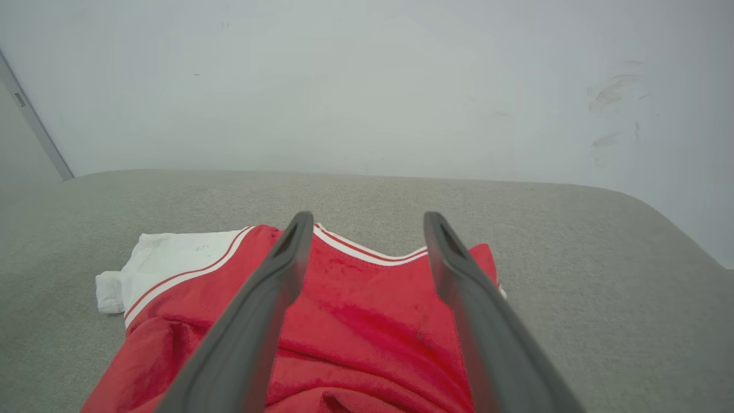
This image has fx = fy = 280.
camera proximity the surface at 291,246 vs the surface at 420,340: surface at 291,246
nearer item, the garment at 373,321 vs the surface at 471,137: garment at 373,321
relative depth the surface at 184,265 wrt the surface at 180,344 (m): 0.08
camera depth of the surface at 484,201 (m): 0.39
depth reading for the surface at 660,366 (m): 0.19
